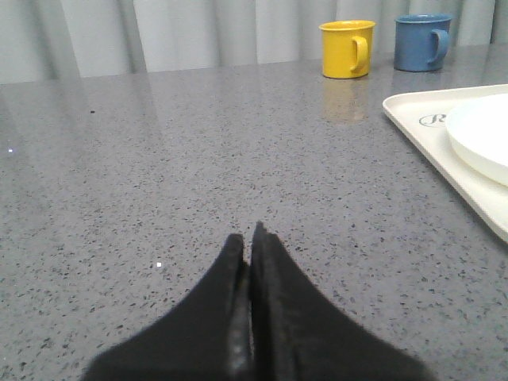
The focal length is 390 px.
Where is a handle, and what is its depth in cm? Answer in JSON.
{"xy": [443, 40], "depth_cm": 51.0}
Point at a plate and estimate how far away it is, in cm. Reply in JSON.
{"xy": [477, 123], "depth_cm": 34.7}
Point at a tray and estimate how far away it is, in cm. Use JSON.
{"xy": [418, 113], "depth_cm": 39.9}
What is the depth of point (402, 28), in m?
0.543
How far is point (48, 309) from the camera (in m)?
0.201
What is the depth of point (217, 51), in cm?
69.1
